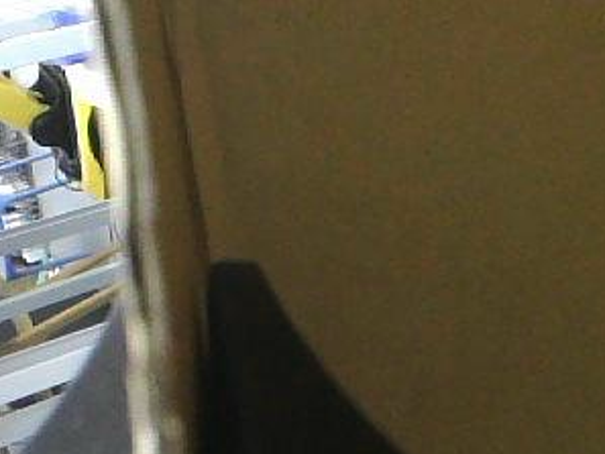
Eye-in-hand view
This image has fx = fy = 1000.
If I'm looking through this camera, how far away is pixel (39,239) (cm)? ~275.5 cm
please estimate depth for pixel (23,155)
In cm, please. ~481.3 cm
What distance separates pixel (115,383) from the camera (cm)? ~9.2 cm
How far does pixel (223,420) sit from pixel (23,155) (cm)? ~492.0 cm
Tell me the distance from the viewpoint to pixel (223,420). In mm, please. ~96 mm
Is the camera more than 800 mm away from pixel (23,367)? yes
